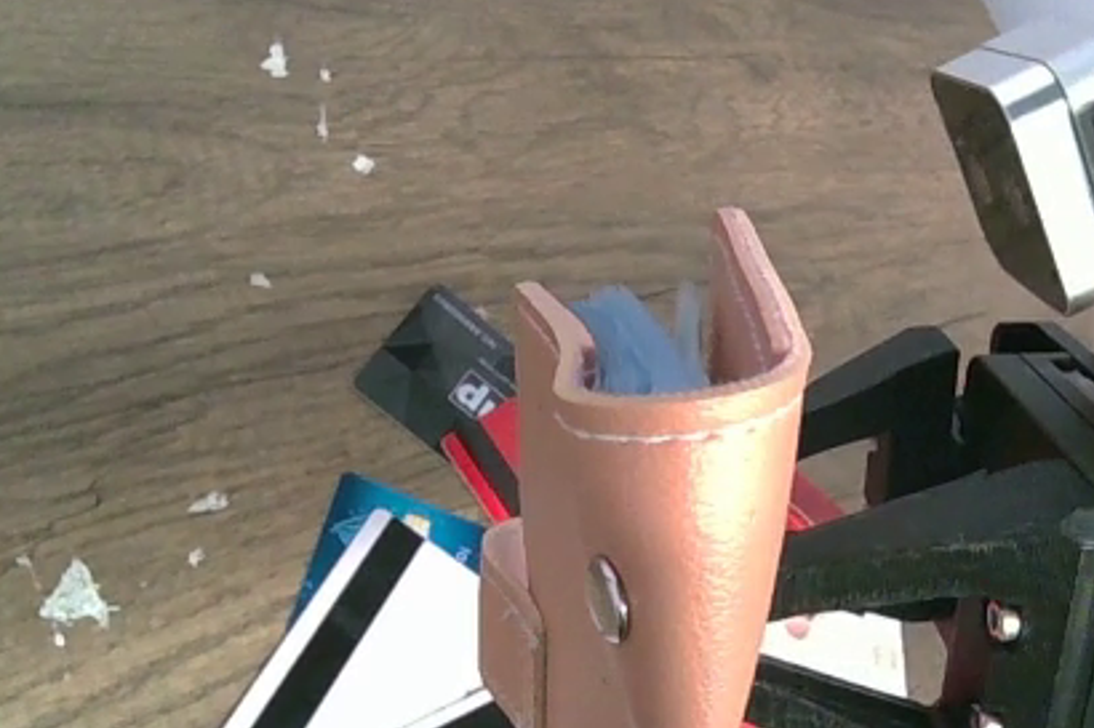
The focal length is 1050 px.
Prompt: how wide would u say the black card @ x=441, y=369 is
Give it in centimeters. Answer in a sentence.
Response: In reality, the black card @ x=441, y=369 is 4.1 cm wide.

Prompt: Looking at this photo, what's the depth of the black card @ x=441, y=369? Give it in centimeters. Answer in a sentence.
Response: The picture puts the black card @ x=441, y=369 at a depth of 35.4 cm.

